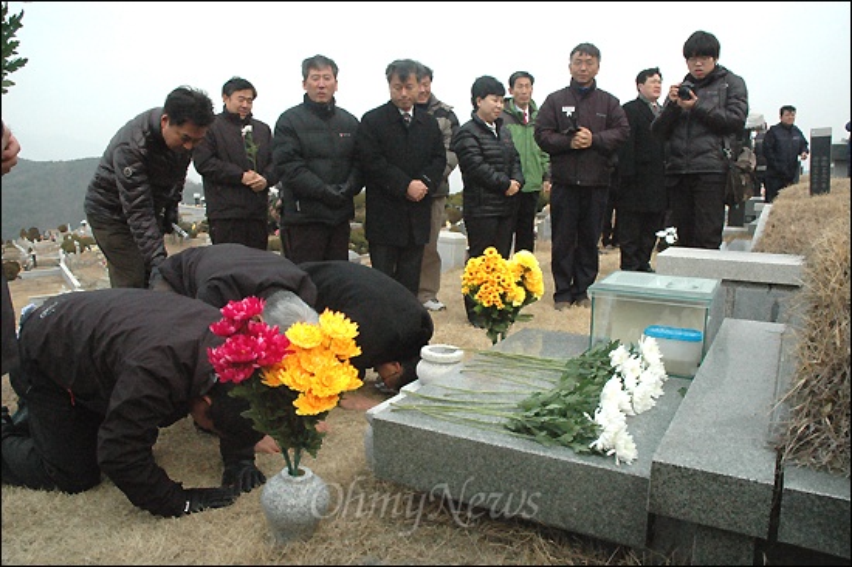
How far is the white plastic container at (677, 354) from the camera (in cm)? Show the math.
Opposite edges: (643, 334), (702, 334)
Real size ≈ 25.5 cm
Size in the image = 702 - 643 = 59 px
Focal length ≈ 700 px
Distance = focal length × real size / size in the image = 700 × 25.5 / 59 = 302.5 cm
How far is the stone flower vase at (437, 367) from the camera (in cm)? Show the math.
Opposite edges: (417, 376), (463, 350)
Real size ≈ 22.2 cm
Size in the image = √((463 - 417)² + (376 - 350)²) = 53 px
Distance = focal length × real size / size in the image = 700 × 22.2 / 53 = 293.2 cm
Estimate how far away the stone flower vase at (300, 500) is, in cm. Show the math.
Opposite edges: (285, 467), (285, 542)
Real size ≈ 20.4 cm
Size in the image = 542 - 467 = 75 px
Distance = focal length × real size / size in the image = 700 × 20.4 / 75 = 190.4 cm
